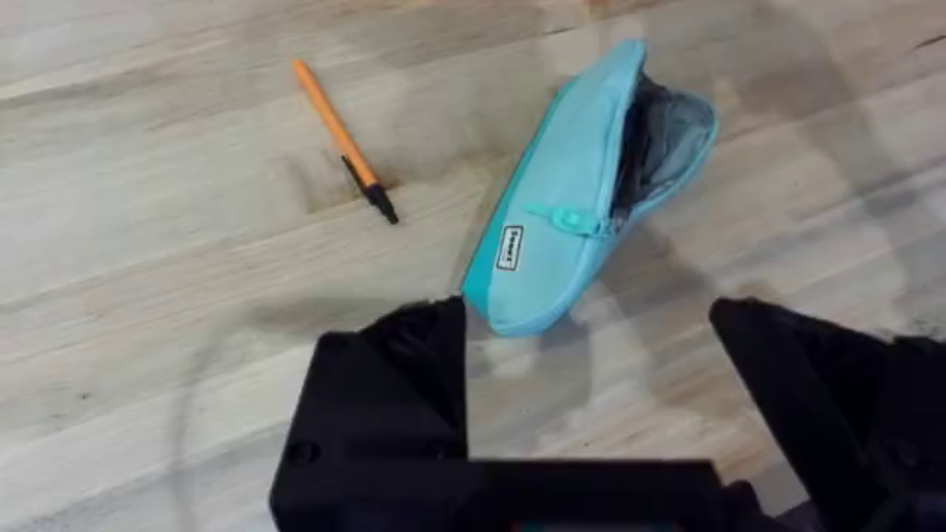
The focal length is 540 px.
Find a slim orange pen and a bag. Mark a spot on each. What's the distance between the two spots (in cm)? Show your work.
Slim orange pen: pixel (343, 144), depth ≈ 40.6 cm
Bag: pixel (569, 207), depth ≈ 35.0 cm
Offset across the image ≈ 16.9 cm
Depth offset = 40.6 - 35.0 = 5.6 cm
Distance = sqrt(offset across the image^2 + depth offset^2) = sqrt(16.9^2 + 5.6^2) = 17.8 cm
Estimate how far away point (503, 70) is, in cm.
44.8
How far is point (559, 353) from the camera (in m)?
0.43
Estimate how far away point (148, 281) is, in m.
0.38
